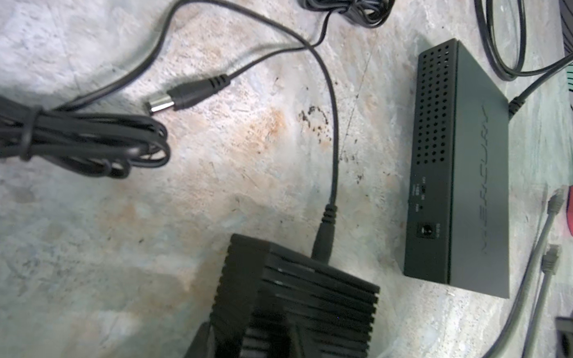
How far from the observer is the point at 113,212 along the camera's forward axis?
87mm

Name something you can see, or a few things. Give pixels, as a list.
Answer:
- power lead (324, 233)

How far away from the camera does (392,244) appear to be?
18.9cm

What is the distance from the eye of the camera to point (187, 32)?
0.357 feet

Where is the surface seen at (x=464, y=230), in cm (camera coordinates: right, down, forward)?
(11.3, 3.1, 19.5)

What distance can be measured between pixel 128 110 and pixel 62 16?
3.3cm

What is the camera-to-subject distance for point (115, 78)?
0.295ft

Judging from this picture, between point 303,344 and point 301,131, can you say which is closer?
point 303,344

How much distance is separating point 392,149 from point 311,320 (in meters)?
0.13

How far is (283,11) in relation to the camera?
0.14 m

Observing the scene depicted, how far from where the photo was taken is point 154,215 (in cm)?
9.5

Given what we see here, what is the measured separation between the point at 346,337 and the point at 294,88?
0.11 metres

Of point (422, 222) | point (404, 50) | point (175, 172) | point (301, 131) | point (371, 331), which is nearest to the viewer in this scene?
point (175, 172)

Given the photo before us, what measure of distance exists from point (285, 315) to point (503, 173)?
239 mm

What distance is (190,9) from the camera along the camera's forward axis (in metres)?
0.11

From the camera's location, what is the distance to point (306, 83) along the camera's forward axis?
15.0 centimetres

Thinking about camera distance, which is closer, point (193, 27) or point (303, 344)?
point (303, 344)

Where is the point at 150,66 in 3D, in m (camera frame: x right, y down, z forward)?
(-0.051, -0.039, 0.096)
